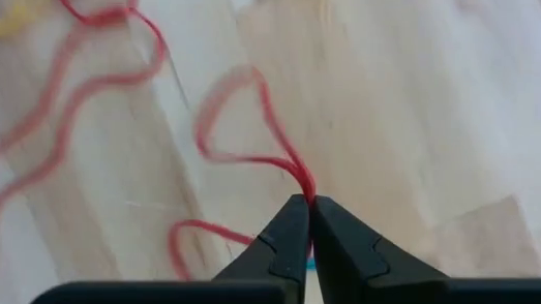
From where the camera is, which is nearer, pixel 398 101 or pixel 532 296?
pixel 532 296

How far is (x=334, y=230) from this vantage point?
0.262 ft

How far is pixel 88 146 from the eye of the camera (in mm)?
154

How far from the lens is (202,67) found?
153 mm

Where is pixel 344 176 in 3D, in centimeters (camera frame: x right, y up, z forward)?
(3.3, -1.1, 15.0)

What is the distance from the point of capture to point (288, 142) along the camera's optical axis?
0.496 feet

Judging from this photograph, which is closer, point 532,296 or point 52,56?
point 532,296

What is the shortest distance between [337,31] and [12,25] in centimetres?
14.6

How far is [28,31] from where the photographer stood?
0.510 ft

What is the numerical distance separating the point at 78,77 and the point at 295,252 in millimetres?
137

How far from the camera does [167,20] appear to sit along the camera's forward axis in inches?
6.04

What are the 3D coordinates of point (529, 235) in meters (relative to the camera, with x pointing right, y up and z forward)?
(0.118, -0.038, 0.147)

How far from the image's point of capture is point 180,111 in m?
0.153

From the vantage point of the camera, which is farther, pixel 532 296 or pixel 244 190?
pixel 244 190

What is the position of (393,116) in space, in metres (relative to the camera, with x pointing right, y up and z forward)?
(0.055, 0.016, 0.150)

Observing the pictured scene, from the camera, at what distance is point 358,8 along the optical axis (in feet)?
0.494

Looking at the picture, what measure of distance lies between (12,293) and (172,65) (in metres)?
0.125

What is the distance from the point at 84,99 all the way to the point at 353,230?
0.134 m

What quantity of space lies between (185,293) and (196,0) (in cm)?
14.6

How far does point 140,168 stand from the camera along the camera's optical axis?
153 mm

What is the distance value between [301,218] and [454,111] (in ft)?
0.341
